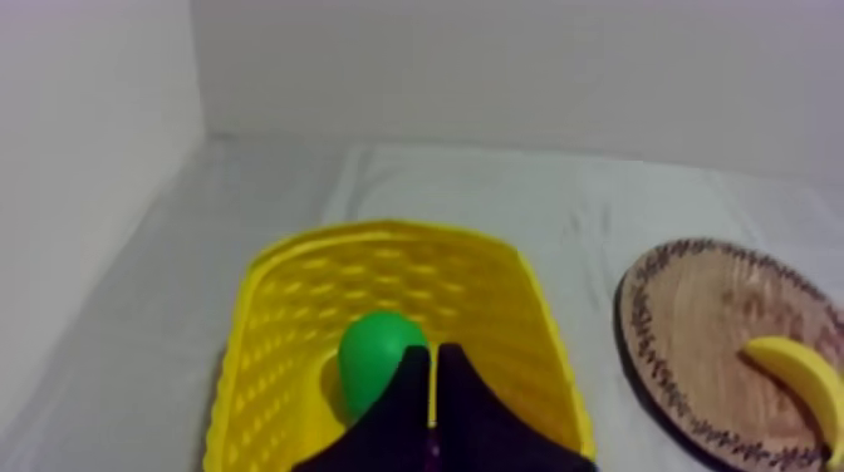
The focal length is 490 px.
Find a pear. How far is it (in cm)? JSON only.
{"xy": [374, 359], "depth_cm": 30.3}
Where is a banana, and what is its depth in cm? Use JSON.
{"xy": [804, 378], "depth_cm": 31.8}
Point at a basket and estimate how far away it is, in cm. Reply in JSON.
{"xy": [283, 270], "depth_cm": 31.7}
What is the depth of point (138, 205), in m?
0.522
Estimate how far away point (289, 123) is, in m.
0.702
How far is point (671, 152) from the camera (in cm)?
66.9
